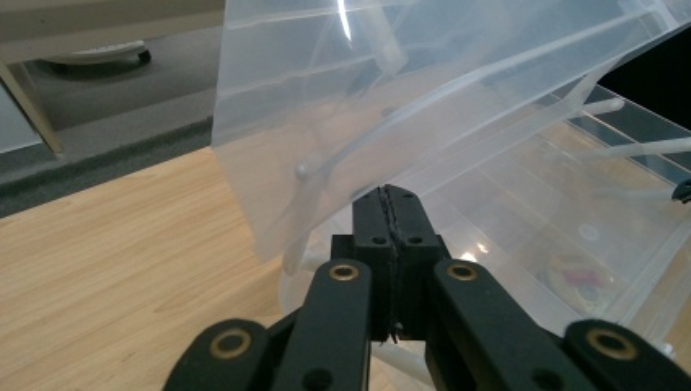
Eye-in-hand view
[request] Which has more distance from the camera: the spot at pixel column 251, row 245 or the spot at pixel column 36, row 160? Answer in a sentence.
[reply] Of the spot at pixel column 36, row 160 and the spot at pixel column 251, row 245, the one farther from the camera is the spot at pixel column 36, row 160.
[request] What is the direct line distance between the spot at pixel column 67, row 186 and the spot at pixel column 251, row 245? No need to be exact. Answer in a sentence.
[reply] As the crow flies, the spot at pixel column 67, row 186 to the spot at pixel column 251, row 245 is 111 cm.
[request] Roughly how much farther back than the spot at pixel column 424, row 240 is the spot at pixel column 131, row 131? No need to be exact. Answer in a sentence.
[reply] How much farther the spot at pixel column 131, row 131 is than the spot at pixel column 424, row 240 from the camera: 125 cm.
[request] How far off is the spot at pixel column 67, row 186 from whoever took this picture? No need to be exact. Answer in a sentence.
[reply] In camera coordinates, the spot at pixel column 67, row 186 has a depth of 113 cm.
